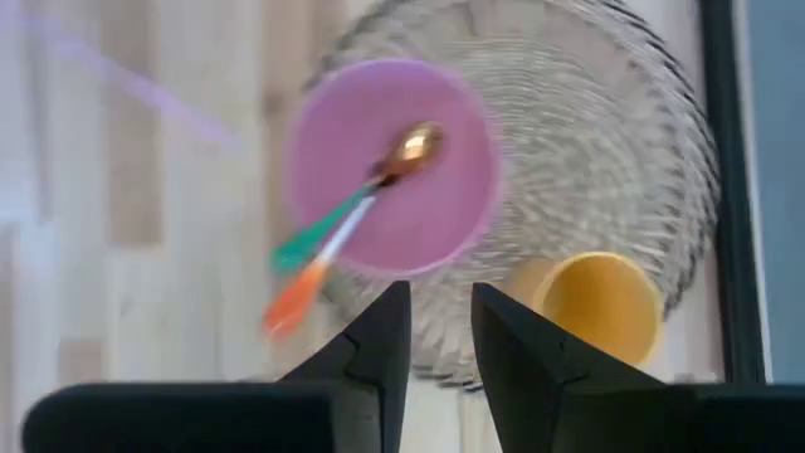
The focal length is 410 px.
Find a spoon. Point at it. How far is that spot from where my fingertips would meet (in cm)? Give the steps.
Where the fingertips would meet: pixel (443, 296), depth ≈ 10.9 cm
Spoon: pixel (418, 149), depth ≈ 32.4 cm
Ahead = object depth − fingertip depth = 32.4 − 10.9 = 21.5 cm
Right of the fingertips ≈ 0.1 cm
Down from the fingertips ≈ -8.0 cm
Distance = √(ahead² + right² + down²) = √(21.5² + 0.1² + (-8.0)²) = 22.9 cm
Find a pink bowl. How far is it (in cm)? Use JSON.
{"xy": [384, 95], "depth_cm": 30.3}
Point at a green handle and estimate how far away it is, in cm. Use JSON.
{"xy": [292, 256], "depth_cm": 27.1}
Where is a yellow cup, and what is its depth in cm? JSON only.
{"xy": [591, 291], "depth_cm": 29.0}
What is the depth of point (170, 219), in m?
0.346
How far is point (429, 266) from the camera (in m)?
0.279
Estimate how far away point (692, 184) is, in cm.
36.0
